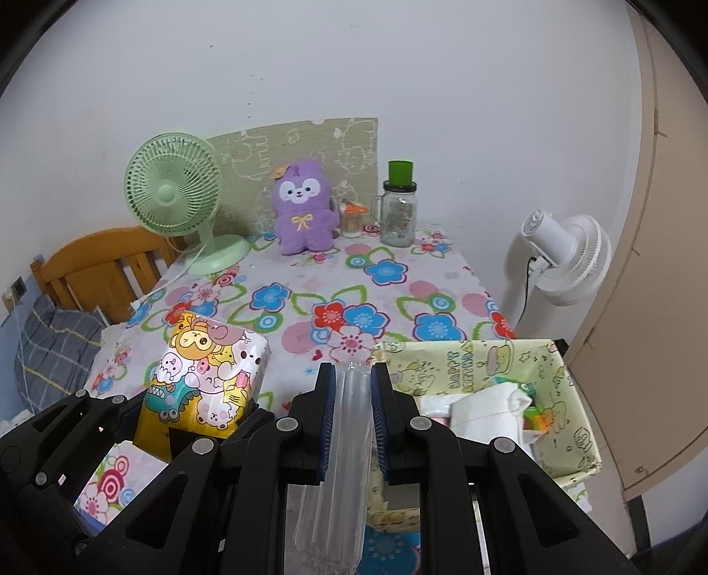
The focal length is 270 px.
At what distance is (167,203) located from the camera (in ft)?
1.311

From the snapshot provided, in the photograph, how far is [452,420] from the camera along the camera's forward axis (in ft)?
0.766

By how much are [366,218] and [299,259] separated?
196mm

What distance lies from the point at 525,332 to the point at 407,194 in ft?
3.033

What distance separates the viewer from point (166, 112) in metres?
0.448

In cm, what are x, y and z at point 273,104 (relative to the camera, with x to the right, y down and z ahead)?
(-18.5, -47.0, 50.0)

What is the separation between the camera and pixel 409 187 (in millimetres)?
520

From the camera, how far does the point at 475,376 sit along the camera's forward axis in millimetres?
261

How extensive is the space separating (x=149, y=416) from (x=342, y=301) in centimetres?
38.0

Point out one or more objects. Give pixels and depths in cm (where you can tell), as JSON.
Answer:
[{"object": "gift-wrap box", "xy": [571, 425], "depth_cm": 17.1}, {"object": "clear plastic sleeve", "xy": [343, 465]}]

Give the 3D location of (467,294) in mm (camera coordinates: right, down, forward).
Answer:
(208, -15, 461)

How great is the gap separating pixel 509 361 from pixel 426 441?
23.1 centimetres

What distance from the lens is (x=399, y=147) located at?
23.25 inches

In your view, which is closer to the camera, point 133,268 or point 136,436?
point 136,436

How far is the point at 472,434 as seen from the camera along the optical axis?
0.643ft

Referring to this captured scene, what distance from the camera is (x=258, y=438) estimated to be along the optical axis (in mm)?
70

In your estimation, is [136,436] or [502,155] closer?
[136,436]

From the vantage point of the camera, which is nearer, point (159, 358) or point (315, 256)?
point (159, 358)
